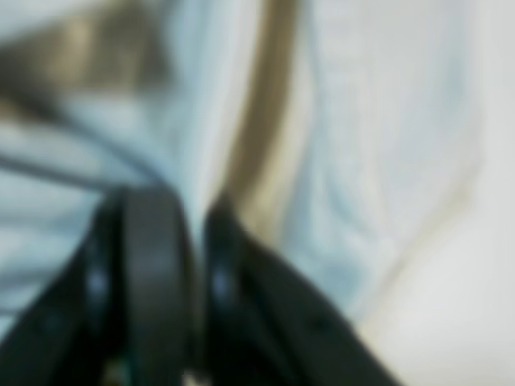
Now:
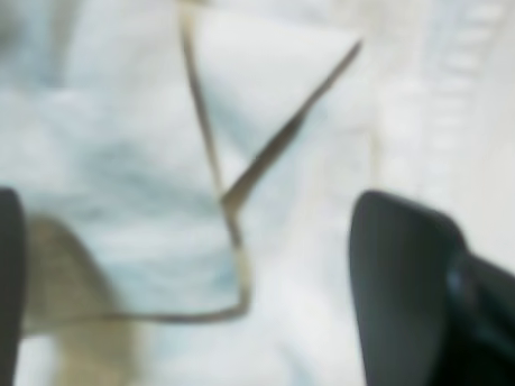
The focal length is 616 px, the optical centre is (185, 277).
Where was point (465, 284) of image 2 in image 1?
on the gripper
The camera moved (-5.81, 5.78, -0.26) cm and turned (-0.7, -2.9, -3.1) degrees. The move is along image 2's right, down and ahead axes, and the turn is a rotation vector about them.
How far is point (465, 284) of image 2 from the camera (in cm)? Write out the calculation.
Same point in image 1: it moves with the camera, so can't triangulate
Depth by eye ≈ 7.5 cm
